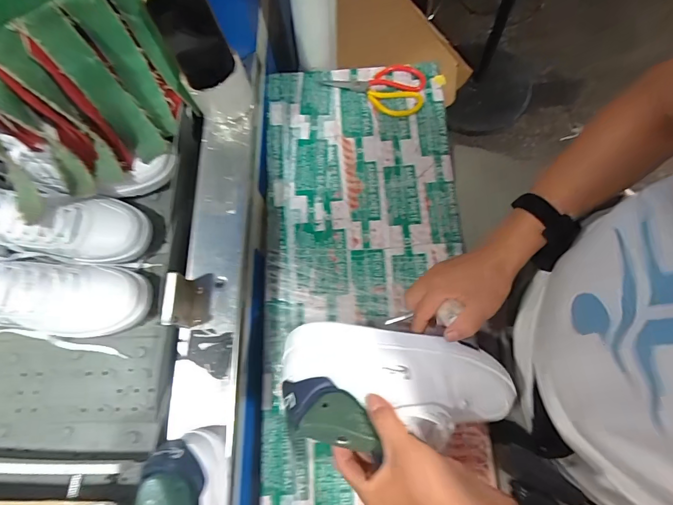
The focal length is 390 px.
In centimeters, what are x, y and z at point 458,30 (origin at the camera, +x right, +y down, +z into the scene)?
(45.3, -82.4, 144.7)

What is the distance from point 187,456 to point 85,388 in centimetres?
27.4

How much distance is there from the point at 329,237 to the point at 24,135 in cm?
43.7

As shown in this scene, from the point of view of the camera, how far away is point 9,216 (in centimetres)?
51.5

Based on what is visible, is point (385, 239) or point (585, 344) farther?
point (385, 239)

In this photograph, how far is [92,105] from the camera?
0.52 metres

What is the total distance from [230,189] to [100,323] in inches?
10.23

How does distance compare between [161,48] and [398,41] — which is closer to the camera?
[161,48]

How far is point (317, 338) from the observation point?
17.96 inches

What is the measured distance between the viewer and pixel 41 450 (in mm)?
556

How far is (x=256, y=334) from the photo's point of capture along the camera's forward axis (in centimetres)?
59.2

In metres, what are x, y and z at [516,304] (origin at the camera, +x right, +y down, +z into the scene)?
(0.259, 0.074, 0.560)

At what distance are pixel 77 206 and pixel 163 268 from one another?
5.69 inches

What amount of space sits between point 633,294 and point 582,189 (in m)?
0.15

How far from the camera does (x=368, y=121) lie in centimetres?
69.4

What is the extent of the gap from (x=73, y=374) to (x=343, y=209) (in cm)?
48.0

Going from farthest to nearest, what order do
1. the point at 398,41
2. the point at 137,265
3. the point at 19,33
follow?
the point at 398,41 → the point at 137,265 → the point at 19,33

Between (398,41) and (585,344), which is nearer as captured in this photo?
(585,344)

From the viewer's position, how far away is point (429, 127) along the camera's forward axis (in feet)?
2.24

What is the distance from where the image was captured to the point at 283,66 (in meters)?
1.25

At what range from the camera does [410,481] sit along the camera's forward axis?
0.36m

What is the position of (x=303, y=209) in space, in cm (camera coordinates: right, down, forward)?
(-5.6, -7.3, 65.5)

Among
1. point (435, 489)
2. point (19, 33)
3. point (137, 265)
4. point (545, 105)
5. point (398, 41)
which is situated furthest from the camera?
point (545, 105)
